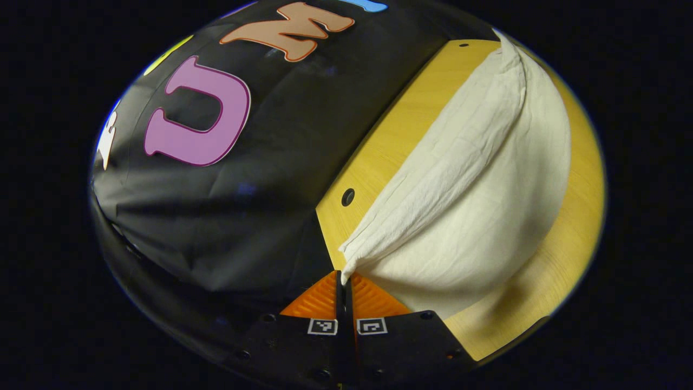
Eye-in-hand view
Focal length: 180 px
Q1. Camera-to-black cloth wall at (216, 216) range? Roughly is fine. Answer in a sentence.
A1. The camera is 38 cm from the black cloth wall at (216, 216).

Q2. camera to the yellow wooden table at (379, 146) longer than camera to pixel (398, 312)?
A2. Yep

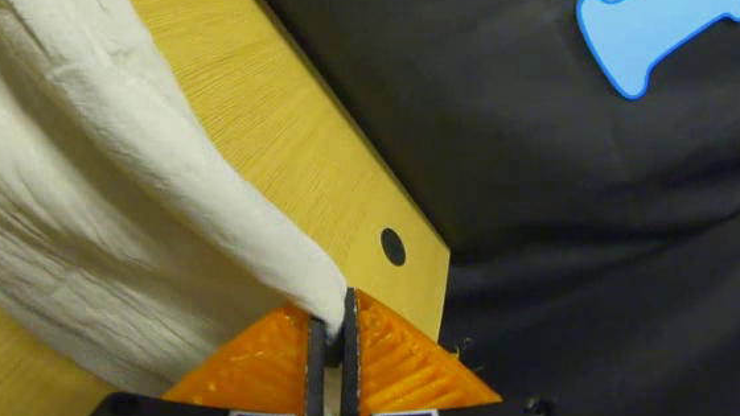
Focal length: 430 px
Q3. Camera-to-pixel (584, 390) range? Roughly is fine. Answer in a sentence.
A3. The camera is 65 cm from pixel (584, 390).

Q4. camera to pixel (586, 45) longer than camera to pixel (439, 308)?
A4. Nope

